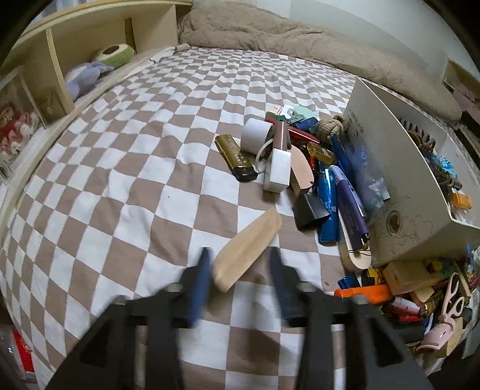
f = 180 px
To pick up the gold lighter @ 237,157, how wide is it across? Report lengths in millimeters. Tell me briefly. The estimated width of the gold lighter @ 237,157 is 22 millimeters.
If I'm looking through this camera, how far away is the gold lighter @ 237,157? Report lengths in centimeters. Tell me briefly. The gold lighter @ 237,157 has a depth from the camera of 21.1 centimeters.
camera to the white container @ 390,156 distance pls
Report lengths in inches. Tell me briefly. The white container @ 390,156 sits 5.7 inches from the camera.
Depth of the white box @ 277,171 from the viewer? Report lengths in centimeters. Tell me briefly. The camera sees the white box @ 277,171 at a depth of 17.9 centimeters.
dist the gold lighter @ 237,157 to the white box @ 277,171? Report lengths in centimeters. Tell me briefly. The gold lighter @ 237,157 and the white box @ 277,171 are 5.5 centimeters apart.
